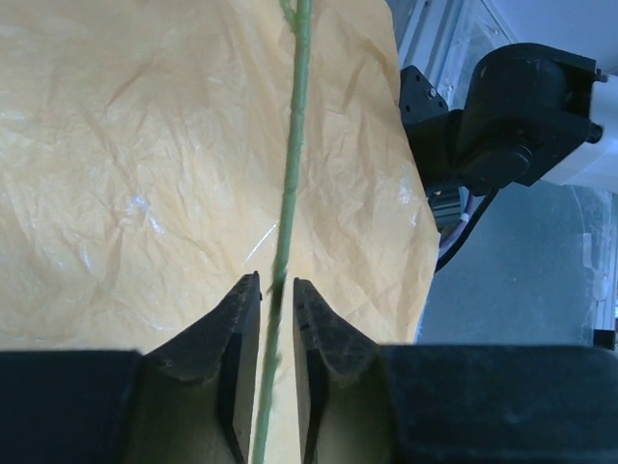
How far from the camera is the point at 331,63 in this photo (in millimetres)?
300

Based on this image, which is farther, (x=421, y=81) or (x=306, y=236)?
(x=421, y=81)

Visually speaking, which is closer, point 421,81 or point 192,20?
point 192,20

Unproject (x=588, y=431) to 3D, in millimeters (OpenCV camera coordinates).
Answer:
(21, 15, 32)

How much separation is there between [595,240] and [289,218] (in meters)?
0.60

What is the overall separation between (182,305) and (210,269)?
28 millimetres

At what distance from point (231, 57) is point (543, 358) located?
0.27m

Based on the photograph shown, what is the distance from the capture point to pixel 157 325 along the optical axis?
0.23 m

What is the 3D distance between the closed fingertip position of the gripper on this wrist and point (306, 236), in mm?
148

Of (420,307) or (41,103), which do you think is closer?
(41,103)

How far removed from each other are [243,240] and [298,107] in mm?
101

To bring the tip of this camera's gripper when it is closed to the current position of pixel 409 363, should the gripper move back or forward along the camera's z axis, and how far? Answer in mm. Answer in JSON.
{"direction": "back", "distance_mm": 114}

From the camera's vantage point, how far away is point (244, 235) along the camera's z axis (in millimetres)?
272

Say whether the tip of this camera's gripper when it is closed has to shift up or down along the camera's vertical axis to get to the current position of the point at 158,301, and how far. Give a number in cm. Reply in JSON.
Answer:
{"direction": "down", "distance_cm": 2.1}

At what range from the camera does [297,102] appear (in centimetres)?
29.1

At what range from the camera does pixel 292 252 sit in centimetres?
29.0

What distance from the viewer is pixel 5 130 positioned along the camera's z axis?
0.20 meters

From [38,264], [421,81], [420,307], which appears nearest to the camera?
[38,264]

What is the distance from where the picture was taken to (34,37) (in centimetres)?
20.8

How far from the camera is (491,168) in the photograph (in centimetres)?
29.1

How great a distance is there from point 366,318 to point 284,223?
0.10m

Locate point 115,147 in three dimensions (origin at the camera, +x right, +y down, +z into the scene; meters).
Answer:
(-0.108, -0.047, 0.226)

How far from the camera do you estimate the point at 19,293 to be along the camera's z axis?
19.3cm

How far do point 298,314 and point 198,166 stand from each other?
17.5cm

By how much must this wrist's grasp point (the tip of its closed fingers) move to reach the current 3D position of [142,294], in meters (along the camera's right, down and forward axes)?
(-0.081, 0.016, 0.081)

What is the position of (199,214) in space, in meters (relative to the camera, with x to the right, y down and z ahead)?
(-0.068, -0.011, 0.253)

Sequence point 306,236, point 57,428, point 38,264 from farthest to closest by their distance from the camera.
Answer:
point 306,236, point 38,264, point 57,428
